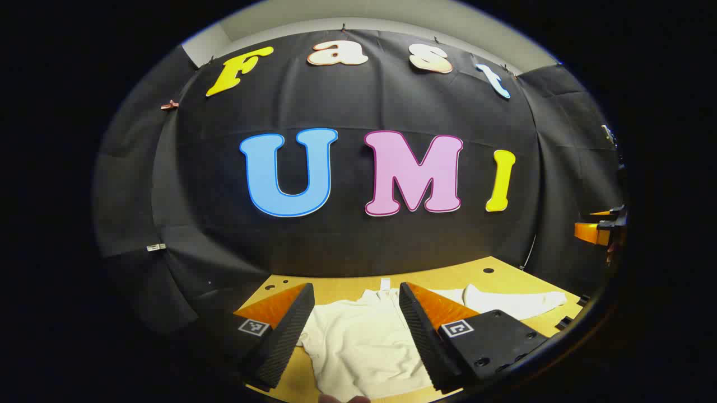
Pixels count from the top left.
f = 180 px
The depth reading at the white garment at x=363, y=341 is 32.8 centimeters.
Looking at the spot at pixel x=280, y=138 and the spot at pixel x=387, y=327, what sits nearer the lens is the spot at pixel x=387, y=327.
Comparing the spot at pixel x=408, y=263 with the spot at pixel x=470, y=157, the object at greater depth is the spot at pixel x=408, y=263.
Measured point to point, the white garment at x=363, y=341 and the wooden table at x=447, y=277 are 45.6 centimeters apart.
